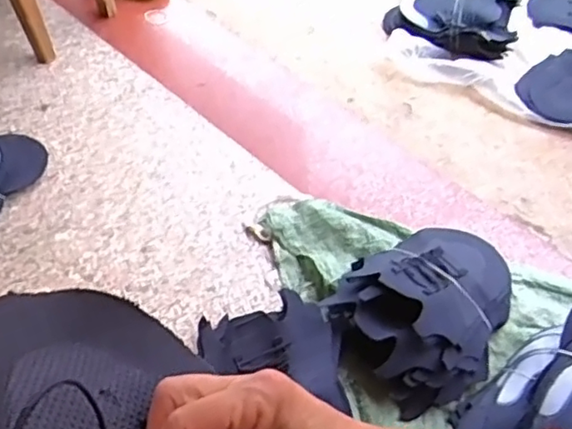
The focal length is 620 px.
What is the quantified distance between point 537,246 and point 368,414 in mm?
428

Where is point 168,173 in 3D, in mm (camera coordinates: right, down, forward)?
(-212, -73, 1155)

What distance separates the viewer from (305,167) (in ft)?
3.885

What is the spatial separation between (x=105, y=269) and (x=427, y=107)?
0.738m

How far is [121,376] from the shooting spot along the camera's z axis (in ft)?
1.121

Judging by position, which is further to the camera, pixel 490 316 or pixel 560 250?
pixel 560 250

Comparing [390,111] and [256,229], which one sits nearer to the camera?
[256,229]

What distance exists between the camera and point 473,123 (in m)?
1.319

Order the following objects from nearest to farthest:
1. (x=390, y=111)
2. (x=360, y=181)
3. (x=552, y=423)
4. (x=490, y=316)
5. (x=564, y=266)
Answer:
(x=552, y=423) < (x=490, y=316) < (x=564, y=266) < (x=360, y=181) < (x=390, y=111)

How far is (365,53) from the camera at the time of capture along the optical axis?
138.7 centimetres

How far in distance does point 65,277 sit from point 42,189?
221 mm

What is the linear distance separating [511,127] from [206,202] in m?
0.665

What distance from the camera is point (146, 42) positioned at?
142.3 centimetres

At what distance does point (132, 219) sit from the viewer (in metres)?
1.097

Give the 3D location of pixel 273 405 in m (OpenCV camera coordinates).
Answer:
(-0.006, 0.091, 0.296)

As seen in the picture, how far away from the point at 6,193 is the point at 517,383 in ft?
2.936

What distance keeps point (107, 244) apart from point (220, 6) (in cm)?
69.3

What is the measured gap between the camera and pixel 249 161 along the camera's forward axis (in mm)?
1171

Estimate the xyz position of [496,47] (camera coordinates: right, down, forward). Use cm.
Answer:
(46.0, -36.4, 135.0)

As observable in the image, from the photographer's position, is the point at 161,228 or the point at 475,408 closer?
the point at 475,408

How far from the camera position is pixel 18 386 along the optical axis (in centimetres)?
31.0

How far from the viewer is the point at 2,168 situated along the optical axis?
44.00 inches

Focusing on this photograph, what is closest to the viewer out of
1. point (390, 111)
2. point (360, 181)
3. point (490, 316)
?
point (490, 316)
